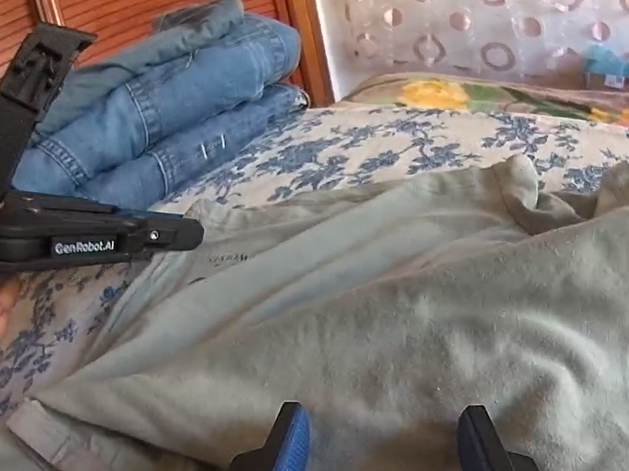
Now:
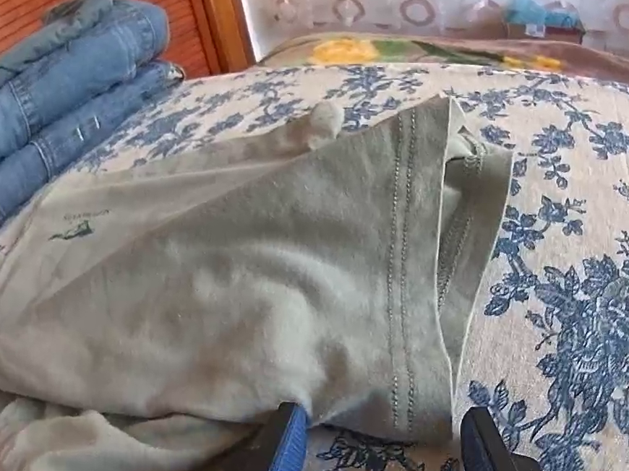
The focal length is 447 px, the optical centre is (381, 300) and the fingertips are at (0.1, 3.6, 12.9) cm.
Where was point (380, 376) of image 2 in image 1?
out of view
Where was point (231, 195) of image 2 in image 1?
[507, 257]
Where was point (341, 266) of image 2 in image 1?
[597, 341]
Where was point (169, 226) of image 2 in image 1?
[420, 281]
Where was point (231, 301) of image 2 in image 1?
[501, 374]
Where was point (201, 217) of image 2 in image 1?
[469, 277]
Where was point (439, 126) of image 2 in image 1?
out of view
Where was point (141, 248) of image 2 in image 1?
[378, 302]
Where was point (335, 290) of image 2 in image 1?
[596, 365]
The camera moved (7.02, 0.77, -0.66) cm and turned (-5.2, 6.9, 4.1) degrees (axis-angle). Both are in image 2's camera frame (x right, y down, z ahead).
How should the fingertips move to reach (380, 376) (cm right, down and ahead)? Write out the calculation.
Same point in image 1: out of view, so can't triangulate
Depth ≈ 12.7 cm
Right of the camera = (x - centre x) · depth / focal length = (380 - 381) · 12.7 / 447 = 0.0 cm
Down from the camera = (y - centre y) · depth / focal length = (376 - 300) · 12.7 / 447 = 2.2 cm
From the fingertips = (right, down, depth) - fingertips = (0.0, 2.2, 12.7) - (0.1, 3.6, 12.9) = (-0.1, -1.4, -0.2) cm
Between the fingers? maybe
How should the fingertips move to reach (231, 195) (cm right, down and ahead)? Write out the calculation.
Same point in image 1: (507, 257)
Lens distortion: small
With the camera's turn undone = (507, 257) rotated by (5.2, -6.9, -4.1) degrees = (447, 210)
Shift in x = 447 - 231 = 216 px
Pixels from centre = 447 - 381 = 66 px
Depth = (focal length · move right - pixels from centre · move ahead) / shift = (447 · 7.02 - 66 · (-0.66)) / 216 = (3137.94 - (-43.56)) / 216 = 3181.5 / 216 = 14.7 cm
Right of the camera ≈ -5.3 cm
Down from the camera ≈ -3.7 cm
From the fingertips = (right, down, depth) - fingertips = (-5.3, -3.7, 14.7) - (0.1, 3.6, 12.9) = (-5.4, -7.3, 1.8) cm
Between the fingers? no
